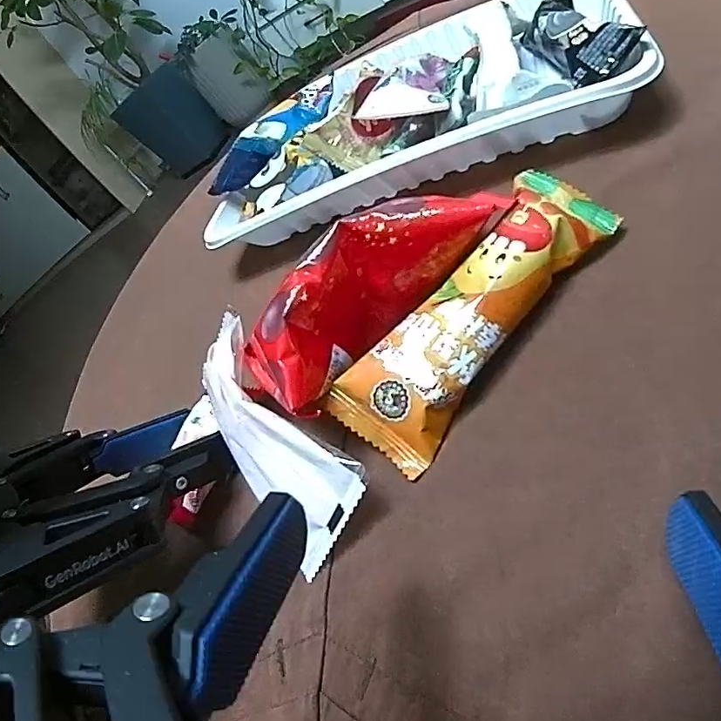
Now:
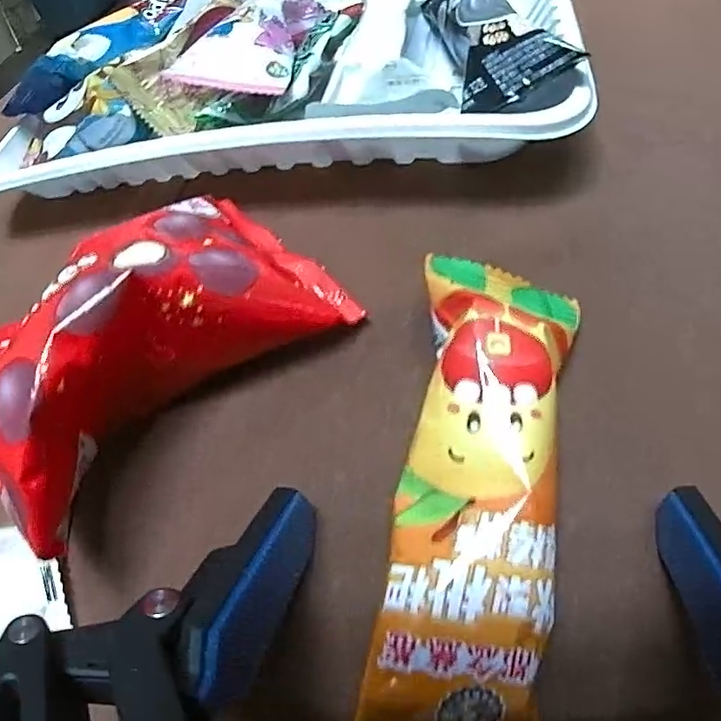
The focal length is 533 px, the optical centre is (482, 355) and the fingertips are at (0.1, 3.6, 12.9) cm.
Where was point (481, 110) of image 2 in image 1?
[587, 84]
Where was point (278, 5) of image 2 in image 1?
[416, 63]
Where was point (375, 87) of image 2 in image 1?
[510, 94]
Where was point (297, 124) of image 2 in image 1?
[463, 129]
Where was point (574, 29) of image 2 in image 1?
[631, 14]
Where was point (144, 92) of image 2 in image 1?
[333, 148]
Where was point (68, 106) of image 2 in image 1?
[272, 171]
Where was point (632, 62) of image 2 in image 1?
[688, 28]
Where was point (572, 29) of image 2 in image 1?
[630, 14]
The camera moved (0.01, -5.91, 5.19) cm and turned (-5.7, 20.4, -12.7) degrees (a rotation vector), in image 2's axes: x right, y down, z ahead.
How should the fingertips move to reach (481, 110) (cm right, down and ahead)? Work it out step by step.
Same point in image 1: (587, 84)
Lens distortion: too large to triangulate
Estimated depth ~ 16.9 cm
Right of the camera ~ -0.1 cm
Down from the camera ~ -8.4 cm
From the fingertips = (right, down, depth) - fingertips = (-0.1, -8.4, 16.9) - (0.1, 3.6, 12.9) = (-0.2, -12.0, 4.0) cm
Between the fingers? no
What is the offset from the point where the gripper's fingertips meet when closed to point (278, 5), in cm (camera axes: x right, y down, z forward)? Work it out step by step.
Same point in image 1: (416, 63)
Lens distortion: too large to triangulate
Estimated depth ~ 18.5 cm
Right of the camera ~ -9.0 cm
Down from the camera ~ -15.4 cm
From the fingertips = (right, down, depth) - fingertips = (-9.0, -15.4, 18.5) - (0.1, 3.6, 12.9) = (-9.1, -19.0, 5.6) cm
Between the fingers? no
